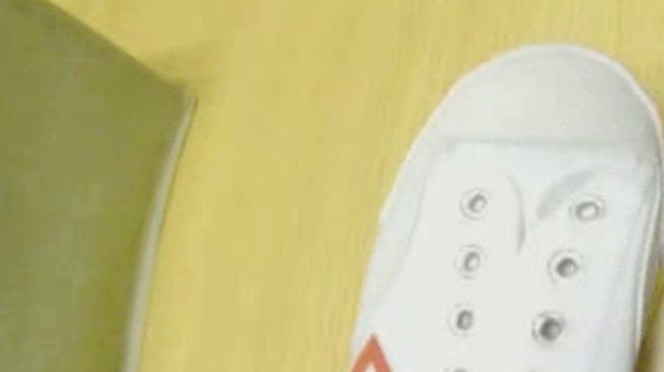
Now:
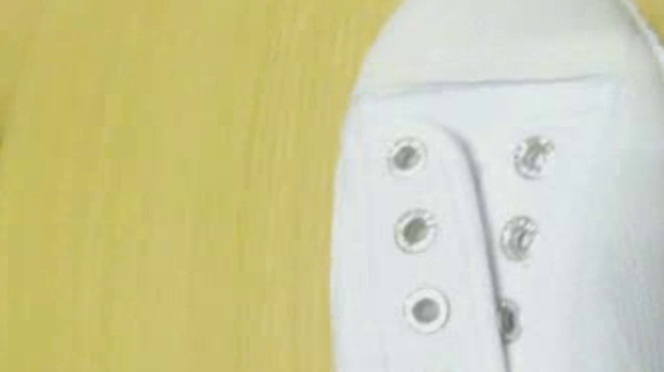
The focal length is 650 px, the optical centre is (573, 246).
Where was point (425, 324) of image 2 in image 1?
out of view
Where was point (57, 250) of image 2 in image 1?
[321, 252]
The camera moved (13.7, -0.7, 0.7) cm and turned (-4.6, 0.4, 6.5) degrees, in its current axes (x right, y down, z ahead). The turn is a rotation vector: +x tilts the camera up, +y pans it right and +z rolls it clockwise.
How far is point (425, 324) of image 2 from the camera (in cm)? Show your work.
Same point in image 1: out of view, so can't triangulate
Depth by eye ≈ 12.7 cm
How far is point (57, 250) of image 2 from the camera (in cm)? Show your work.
Same point in image 1: (321, 252)
Lens distortion: too large to triangulate
Depth by eye ≈ 22.3 cm
